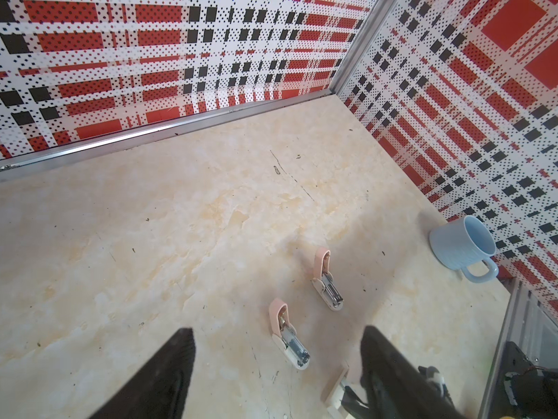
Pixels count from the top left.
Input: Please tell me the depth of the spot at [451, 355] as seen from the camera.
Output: 45.7 cm from the camera.
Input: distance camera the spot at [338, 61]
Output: Estimated at 71.4 cm.
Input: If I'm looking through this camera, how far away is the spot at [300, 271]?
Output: I'd say 42.2 cm.
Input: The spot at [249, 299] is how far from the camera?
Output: Approximately 36.8 cm.
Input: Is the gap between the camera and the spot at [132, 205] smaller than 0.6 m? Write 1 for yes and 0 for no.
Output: 1
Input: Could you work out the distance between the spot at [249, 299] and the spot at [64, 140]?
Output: Somewhere around 40.0 cm.
